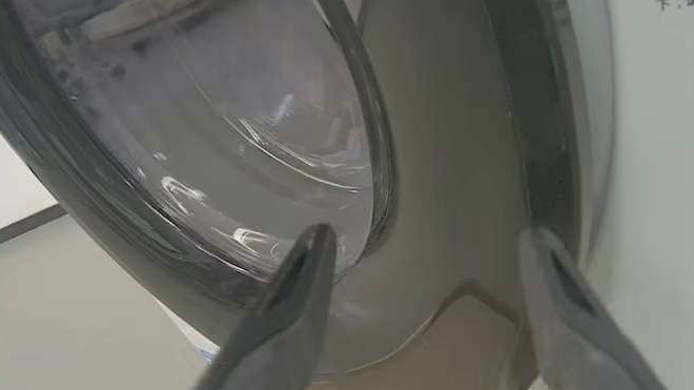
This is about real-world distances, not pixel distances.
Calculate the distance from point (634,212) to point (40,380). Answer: The distance separating point (634,212) and point (40,380) is roughly 1.009 m.
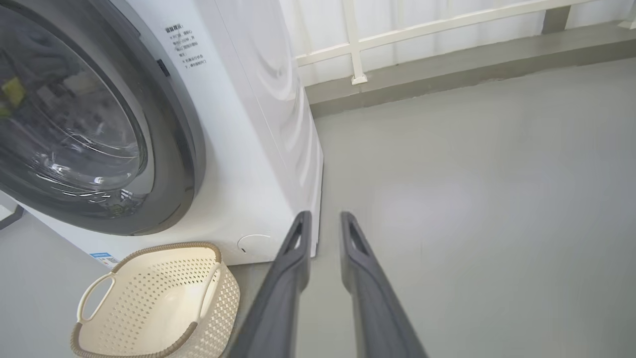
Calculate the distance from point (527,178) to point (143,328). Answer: The distance separating point (527,178) and point (143,328) is roughly 0.942 m.
